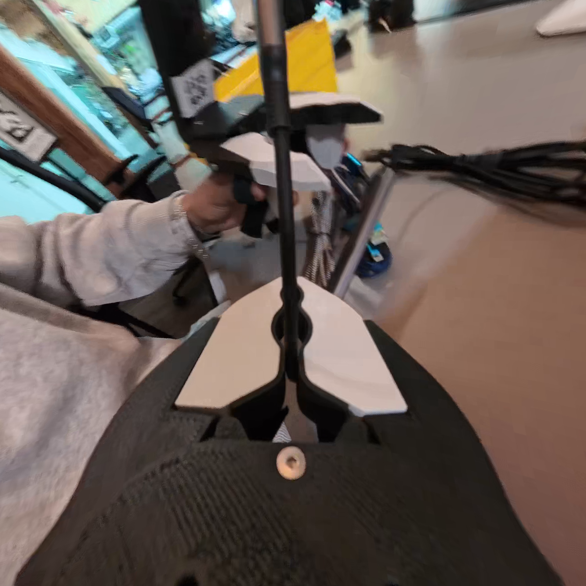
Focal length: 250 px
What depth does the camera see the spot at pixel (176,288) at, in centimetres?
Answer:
~153.3 cm
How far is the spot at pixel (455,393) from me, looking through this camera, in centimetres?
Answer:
~14.0 cm
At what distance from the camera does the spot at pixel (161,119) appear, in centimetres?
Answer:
~136.3 cm
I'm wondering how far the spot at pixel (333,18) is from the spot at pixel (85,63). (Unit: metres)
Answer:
~4.046 m
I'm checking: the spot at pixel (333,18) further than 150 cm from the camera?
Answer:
yes
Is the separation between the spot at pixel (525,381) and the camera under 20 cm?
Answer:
yes
